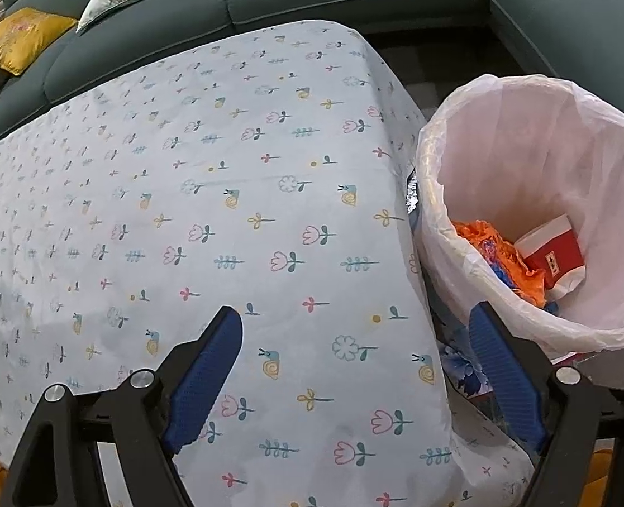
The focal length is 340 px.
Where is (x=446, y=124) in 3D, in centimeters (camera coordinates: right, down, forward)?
(10.2, -9.9, 23.6)

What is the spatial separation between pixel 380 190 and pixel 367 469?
197 millimetres

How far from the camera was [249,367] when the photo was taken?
0.220 meters

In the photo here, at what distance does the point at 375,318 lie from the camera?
0.215 metres

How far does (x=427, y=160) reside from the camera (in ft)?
0.731

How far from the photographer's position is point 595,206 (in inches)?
11.05

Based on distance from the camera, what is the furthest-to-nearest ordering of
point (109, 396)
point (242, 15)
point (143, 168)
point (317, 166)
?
1. point (242, 15)
2. point (143, 168)
3. point (317, 166)
4. point (109, 396)

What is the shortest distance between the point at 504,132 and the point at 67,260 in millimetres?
477

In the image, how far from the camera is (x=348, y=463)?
181 mm

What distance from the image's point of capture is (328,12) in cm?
70.4

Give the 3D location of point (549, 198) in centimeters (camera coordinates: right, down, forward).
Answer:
(28.3, -6.0, 33.7)

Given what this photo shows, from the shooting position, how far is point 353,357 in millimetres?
208

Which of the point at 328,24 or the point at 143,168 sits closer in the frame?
the point at 143,168

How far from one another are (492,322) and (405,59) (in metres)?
1.111

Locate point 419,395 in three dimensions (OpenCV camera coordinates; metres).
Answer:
(0.062, 0.088, 0.189)

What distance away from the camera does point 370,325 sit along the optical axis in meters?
0.214

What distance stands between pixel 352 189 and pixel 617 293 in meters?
0.291

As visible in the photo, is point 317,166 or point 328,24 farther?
point 328,24

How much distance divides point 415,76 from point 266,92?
78.4 cm

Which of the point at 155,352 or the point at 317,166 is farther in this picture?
the point at 317,166

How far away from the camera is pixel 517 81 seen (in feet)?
0.804

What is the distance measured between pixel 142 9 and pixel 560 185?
1.086 m

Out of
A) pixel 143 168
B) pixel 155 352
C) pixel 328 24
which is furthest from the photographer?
pixel 328 24
